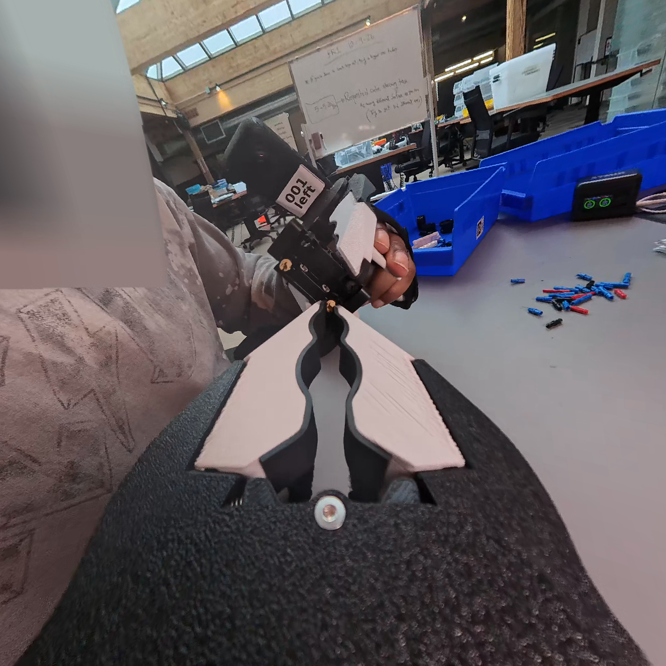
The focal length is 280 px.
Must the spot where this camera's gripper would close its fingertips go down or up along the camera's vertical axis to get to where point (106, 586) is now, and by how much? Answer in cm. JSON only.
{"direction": "down", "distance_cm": 5.6}

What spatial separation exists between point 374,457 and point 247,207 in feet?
16.114

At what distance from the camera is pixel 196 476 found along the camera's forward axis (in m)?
0.061

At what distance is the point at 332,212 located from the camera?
0.224m

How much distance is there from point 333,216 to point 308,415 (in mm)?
168

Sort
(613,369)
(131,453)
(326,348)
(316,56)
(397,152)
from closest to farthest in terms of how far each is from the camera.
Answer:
1. (131,453)
2. (613,369)
3. (326,348)
4. (316,56)
5. (397,152)

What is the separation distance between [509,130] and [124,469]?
3.869 m

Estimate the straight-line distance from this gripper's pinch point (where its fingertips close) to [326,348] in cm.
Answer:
21.6

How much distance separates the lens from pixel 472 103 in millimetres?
2778

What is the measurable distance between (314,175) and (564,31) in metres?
7.648

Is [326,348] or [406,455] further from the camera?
[326,348]

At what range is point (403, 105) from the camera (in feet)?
6.687

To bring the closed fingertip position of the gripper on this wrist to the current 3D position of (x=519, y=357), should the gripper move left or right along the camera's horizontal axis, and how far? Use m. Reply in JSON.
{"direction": "right", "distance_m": 0.181}

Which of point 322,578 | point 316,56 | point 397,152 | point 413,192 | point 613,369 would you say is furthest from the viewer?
point 397,152

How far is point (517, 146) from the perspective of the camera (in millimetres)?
2833

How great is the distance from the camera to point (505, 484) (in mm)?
60

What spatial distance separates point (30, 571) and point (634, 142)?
819 millimetres

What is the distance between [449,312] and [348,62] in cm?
241.1

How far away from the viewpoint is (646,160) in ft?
1.522

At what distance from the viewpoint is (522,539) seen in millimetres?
52

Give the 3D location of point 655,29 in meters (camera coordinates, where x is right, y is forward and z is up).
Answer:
(4.043, 3.503, 3.803)

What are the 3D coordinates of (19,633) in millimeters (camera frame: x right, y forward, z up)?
(-147, 131, -141)

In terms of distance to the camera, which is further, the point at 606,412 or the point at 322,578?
the point at 606,412

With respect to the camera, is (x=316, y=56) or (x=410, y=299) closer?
(x=410, y=299)

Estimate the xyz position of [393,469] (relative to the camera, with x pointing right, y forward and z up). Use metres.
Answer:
(0.014, 0.066, -0.032)

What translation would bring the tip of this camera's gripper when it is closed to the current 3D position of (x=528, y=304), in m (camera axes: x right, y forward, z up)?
(0.234, 0.181, 0.020)

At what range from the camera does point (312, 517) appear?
51 mm
